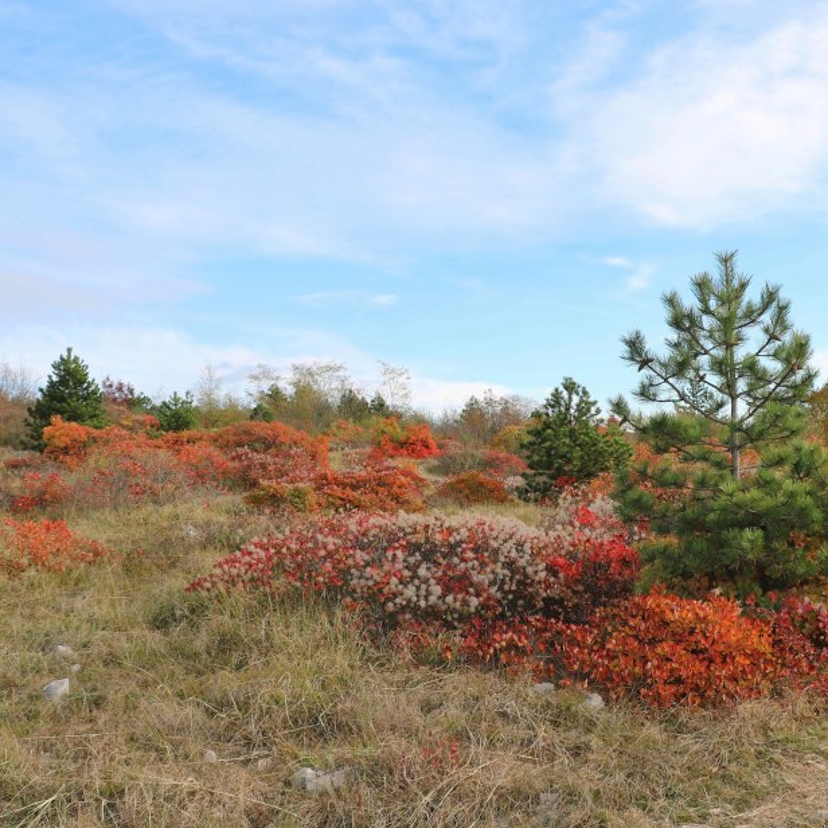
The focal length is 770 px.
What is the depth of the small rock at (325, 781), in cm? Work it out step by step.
Edges: (304, 783), (346, 781)
True span ≈ 19.1 cm
Apparent span = sqrt((346 - 304)^2 + (783 - 781)^2) = 42 px
Distance = focal length * true span / apparent span = 770 * 19.1 / 42 = 350.2 cm
